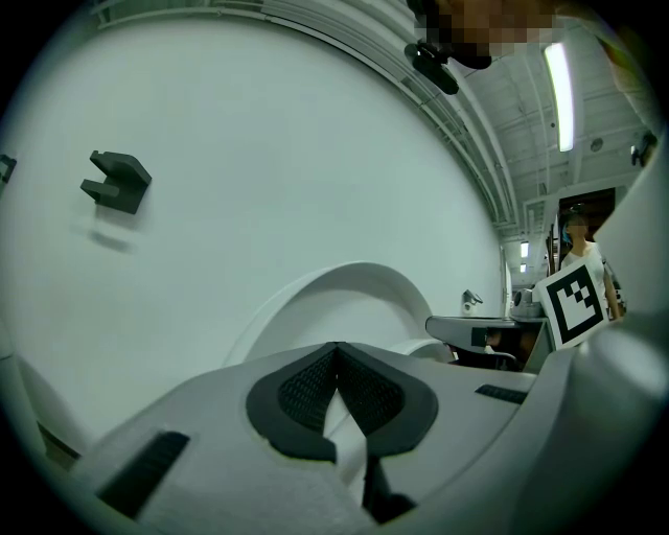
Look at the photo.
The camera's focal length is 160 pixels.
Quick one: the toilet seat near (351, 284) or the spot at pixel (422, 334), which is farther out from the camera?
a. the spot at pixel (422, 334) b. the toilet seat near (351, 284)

a

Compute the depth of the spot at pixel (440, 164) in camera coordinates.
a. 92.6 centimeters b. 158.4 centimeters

a

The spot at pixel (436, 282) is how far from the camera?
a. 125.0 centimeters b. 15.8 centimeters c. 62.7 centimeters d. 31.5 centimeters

c

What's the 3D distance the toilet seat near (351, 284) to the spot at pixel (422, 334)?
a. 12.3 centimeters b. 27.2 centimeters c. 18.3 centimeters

c

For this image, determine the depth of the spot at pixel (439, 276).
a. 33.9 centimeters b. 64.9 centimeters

b

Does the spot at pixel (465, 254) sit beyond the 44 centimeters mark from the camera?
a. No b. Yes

b

